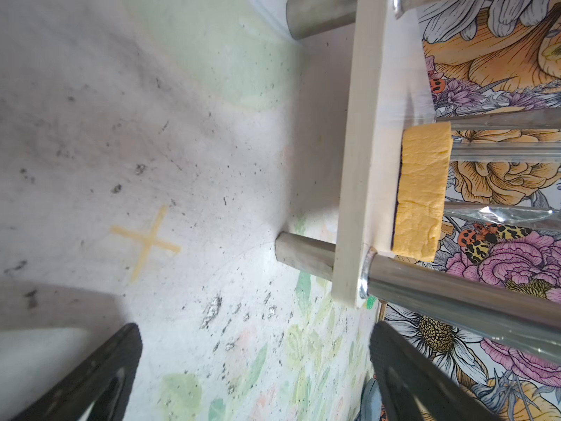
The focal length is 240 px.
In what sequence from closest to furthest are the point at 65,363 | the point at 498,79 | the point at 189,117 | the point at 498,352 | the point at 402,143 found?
the point at 65,363
the point at 189,117
the point at 402,143
the point at 498,79
the point at 498,352

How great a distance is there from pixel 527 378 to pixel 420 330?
0.213 meters

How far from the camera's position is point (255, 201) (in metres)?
0.157

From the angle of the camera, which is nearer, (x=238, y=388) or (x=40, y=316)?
(x=40, y=316)

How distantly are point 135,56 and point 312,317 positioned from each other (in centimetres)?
26.5

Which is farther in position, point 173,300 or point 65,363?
point 173,300

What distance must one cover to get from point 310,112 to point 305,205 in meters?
0.076

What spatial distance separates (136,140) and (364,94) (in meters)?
0.114

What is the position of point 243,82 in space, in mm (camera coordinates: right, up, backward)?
(-22, 70, -134)

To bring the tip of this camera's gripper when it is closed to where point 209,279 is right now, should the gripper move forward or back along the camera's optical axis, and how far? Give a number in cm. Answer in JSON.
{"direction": "forward", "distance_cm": 3.7}

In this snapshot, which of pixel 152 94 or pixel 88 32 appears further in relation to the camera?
pixel 152 94

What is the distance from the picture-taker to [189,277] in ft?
0.394

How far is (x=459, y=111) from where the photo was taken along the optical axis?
0.664 m

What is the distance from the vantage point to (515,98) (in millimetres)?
585

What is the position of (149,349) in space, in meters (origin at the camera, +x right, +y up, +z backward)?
(-0.061, -0.060, -0.106)

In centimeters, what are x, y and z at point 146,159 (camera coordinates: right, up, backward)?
(-5.6, 2.0, -9.3)

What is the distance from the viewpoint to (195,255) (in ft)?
0.399

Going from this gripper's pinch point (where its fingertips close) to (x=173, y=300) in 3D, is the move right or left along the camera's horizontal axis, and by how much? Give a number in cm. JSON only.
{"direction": "left", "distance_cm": 4.3}

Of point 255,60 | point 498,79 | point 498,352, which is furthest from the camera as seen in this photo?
point 498,352

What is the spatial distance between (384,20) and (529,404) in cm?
89.4

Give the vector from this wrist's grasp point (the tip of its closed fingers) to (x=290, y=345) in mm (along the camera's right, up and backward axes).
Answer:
(18, -73, -137)

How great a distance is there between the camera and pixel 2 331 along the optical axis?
64 mm

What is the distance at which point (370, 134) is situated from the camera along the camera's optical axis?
5.12 inches

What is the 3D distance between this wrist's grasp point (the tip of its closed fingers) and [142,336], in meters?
0.053

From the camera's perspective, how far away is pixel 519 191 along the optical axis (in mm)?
733

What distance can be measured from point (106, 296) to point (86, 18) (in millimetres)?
92

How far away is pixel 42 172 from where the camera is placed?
0.219ft
